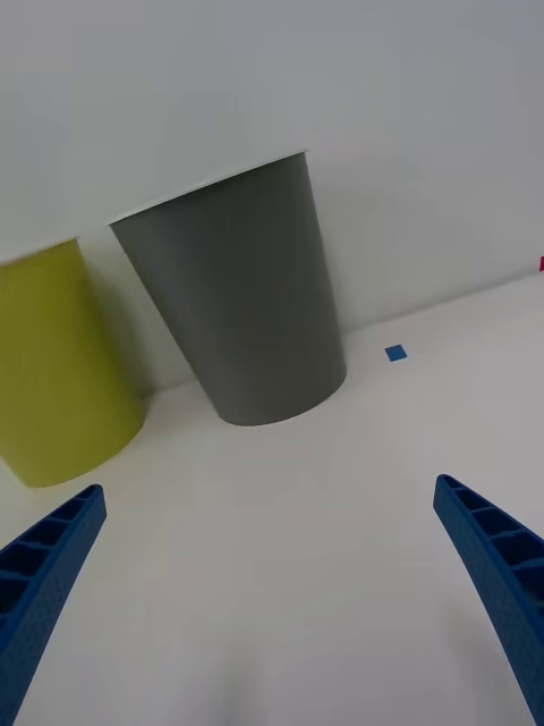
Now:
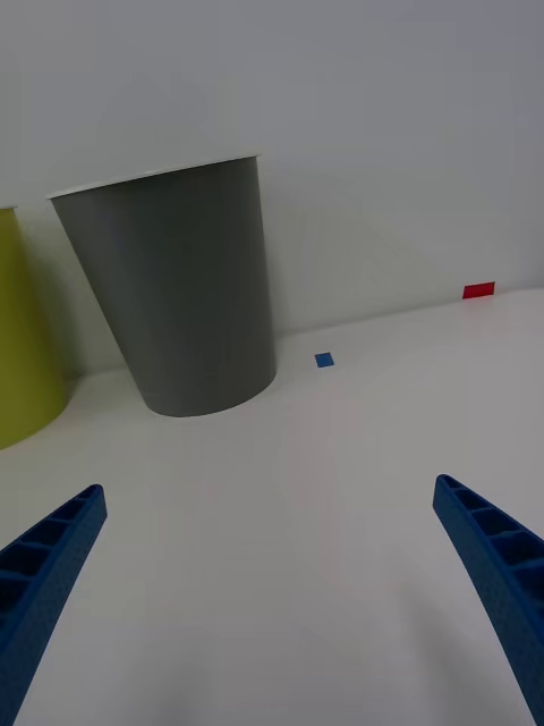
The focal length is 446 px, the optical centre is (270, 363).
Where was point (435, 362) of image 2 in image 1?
[520, 344]
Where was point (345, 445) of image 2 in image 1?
[428, 443]
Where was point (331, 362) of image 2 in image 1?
[403, 354]
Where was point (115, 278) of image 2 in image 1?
[175, 294]
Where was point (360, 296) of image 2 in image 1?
[427, 282]
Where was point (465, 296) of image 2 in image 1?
[541, 268]
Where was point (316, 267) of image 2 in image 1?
[377, 257]
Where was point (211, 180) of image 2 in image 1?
[260, 184]
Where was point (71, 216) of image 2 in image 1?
[129, 239]
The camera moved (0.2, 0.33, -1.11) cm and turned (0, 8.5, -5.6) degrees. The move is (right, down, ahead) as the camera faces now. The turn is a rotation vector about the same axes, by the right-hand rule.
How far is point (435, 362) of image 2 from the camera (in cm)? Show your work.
In image 1: (520, 344)
Lens distortion: small
Corrected for the turn = (520, 344) rotated by (0, -8.5, 5.6) degrees = (440, 365)
Shift in x = 440 - 435 = 5 px, too small to triangulate
Estimated depth ≈ 46.8 cm
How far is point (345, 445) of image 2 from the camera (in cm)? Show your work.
In image 1: (428, 443)
Lens distortion: small
Corrected for the turn = (428, 443) rotated by (0, -8.5, 5.6) degrees = (349, 451)
Shift in y = 451 - 445 = 6 px, too small to triangulate
Estimated depth ≈ 36.4 cm
